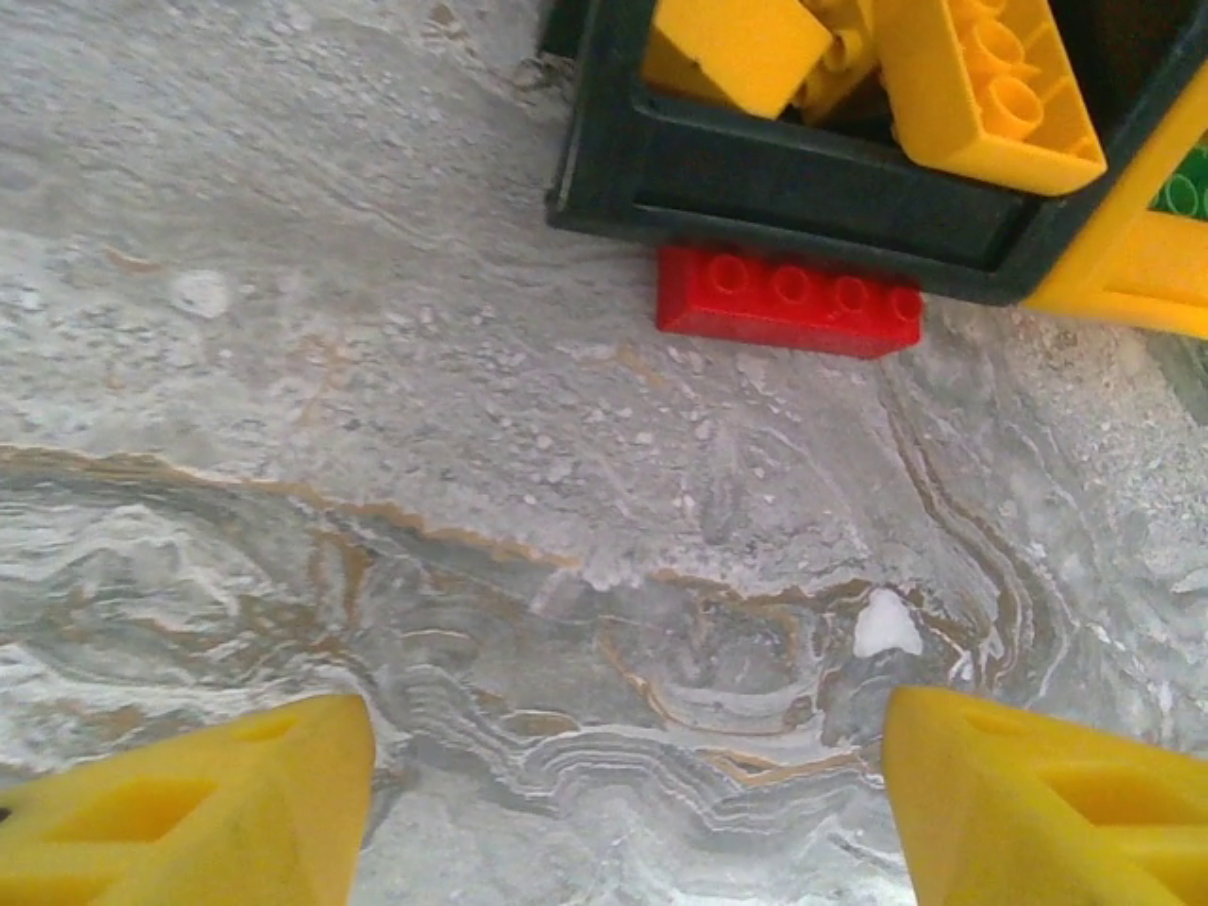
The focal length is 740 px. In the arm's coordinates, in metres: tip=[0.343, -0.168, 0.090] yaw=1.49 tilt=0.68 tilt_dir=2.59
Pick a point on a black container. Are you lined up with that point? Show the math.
Black container: at (793, 201)
Going straight down, the gripper lands at: (508, 663)
Gap right in the picture ≈ 0.050 m
Gap up in the picture ≈ 0.096 m
Picture right, in the arm's axes = (cos(yaw), sin(yaw)) = (cos(1.49), sin(1.49)) = (0.081, 0.997)
Picture up, in the arm's axes = (-sin(yaw), cos(yaw)) = (-0.997, 0.081)
Move = gap right × picture right + gap up × picture up = 0.050 × (0.081, 0.997) + 0.096 × (-0.997, 0.081) = (-0.092, 0.058) m
Target = tip + move = (0.343, -0.168) + (-0.092, 0.058) = (0.251, -0.110) m
Distance to move = √((-0.092)² + 0.058²) = 0.109 m
Lined up (within 0.02 m)? 0.109 ≥ 0.02, so no
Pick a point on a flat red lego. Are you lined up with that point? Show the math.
Flat red lego: at (791, 302)
Going straight down, the gripper lands at: (508, 663)
Gap right in the picture ≈ 0.060 m
Gap up in the picture ≈ 0.081 m
Picture right, in the arm's axes = (cos(yaw), sin(yaw)) = (cos(1.49), sin(1.49)) = (0.081, 0.997)
Picture up, in the arm's axes = (-sin(yaw), cos(yaw)) = (-0.997, 0.081)
Move = gap right × picture right + gap up × picture up = 0.060 × (0.081, 0.997) + 0.081 × (-0.997, 0.081) = (-0.076, 0.066) m
Target = tip + move = (0.343, -0.168) + (-0.076, 0.066) = (0.267, -0.102) m
Distance to move = √((-0.076)² + 0.066²) = 0.101 m
Lined up (within 0.02 m)? 0.101 ≥ 0.02, so no
